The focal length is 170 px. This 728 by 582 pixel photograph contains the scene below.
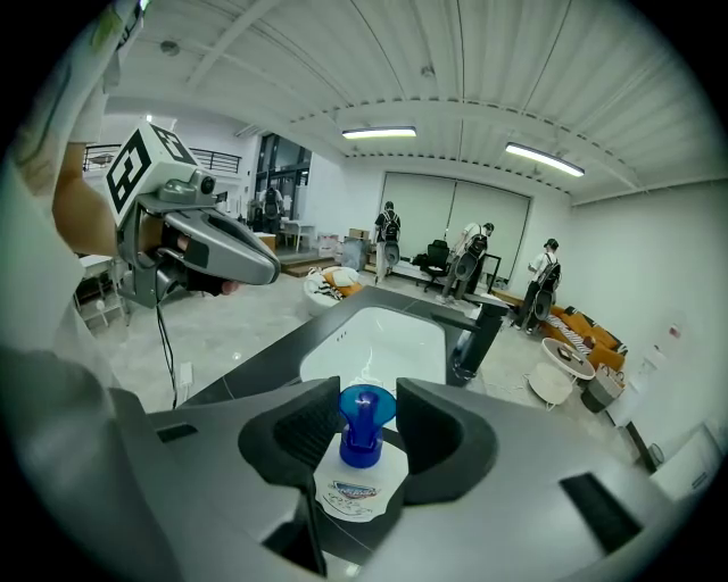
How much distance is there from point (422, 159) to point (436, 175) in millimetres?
519

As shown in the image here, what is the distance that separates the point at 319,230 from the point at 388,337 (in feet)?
15.47

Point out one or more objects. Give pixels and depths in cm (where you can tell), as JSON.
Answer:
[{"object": "small white bottle", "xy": [348, 488]}, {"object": "white sink", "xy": [381, 340], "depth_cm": 61.5}, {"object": "blue cap", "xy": [365, 408]}]

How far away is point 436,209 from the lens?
370.3 centimetres

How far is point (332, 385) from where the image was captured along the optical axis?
0.09m

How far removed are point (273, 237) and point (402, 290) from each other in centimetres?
257.8

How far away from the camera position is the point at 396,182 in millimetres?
3816

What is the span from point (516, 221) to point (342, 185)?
14.599 feet

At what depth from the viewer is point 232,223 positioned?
0.483ft

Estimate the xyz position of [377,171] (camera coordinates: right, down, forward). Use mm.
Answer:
(204, -3094, 3784)

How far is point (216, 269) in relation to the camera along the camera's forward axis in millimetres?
112

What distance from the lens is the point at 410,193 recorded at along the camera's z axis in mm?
3792

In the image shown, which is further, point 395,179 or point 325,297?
point 395,179

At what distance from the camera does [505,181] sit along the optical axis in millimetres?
2856

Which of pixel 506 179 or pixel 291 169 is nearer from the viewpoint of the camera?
pixel 506 179

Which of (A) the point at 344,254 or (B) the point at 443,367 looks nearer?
(B) the point at 443,367

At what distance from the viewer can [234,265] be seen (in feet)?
0.38

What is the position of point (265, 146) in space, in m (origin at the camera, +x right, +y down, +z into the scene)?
(-3.540, -5.061, 4.252)
